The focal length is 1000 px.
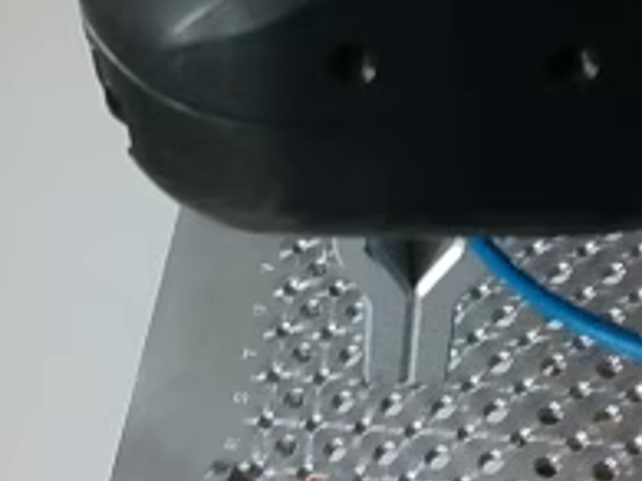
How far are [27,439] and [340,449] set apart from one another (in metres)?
0.145

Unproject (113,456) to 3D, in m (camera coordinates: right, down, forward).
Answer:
(-0.088, 0.091, 0.420)

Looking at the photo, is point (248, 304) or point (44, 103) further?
point (44, 103)

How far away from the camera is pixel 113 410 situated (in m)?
0.432

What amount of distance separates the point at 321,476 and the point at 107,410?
0.108 meters

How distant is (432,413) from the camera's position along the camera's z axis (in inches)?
15.01

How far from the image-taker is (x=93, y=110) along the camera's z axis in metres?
0.535

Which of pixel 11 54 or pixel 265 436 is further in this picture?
pixel 11 54

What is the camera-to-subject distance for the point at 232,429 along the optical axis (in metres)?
0.400

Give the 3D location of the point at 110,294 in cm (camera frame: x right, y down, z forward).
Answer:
(-9.8, 2.5, 46.4)

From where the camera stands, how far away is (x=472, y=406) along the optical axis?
0.377 m

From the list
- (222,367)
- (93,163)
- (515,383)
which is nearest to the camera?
(515,383)

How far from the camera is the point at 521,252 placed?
0.406 m

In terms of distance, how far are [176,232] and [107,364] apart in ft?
0.220

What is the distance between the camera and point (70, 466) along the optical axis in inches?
16.66

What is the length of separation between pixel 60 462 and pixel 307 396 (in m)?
0.114

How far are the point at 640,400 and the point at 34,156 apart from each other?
33.0 cm

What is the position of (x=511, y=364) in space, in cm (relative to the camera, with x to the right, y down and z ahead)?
(7.4, 4.8, 38.3)

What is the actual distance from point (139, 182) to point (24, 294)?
0.077 meters

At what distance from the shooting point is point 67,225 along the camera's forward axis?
49.6 centimetres

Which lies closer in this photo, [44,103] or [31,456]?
[31,456]

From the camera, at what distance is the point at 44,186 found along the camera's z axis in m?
0.514

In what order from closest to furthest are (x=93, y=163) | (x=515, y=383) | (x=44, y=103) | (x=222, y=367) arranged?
(x=515, y=383) < (x=222, y=367) < (x=93, y=163) < (x=44, y=103)
